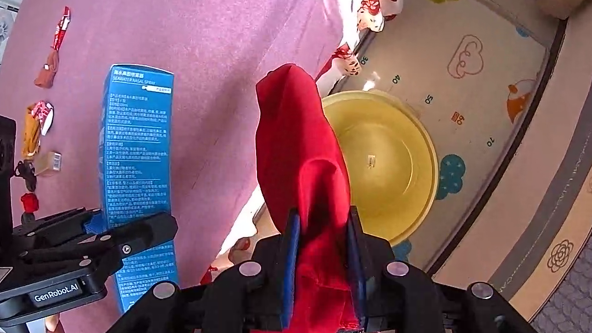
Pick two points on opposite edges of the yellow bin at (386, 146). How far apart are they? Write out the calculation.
Physical span ≈ 25.0 cm
Edges: (367, 91), (411, 233)
Span in pixels = √((411 - 367)² + (233 - 91)²) = 149 px
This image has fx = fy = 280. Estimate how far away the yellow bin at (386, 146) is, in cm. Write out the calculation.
Depth = focal length × physical span / span in pixels = 280 × 25.0 / 149 = 47.0 cm
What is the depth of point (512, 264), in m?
0.290
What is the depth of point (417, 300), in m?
0.062
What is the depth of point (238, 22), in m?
0.276
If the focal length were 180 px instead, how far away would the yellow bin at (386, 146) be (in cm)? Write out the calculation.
Depth = focal length × physical span / span in pixels = 180 × 25.0 / 149 = 30.2 cm
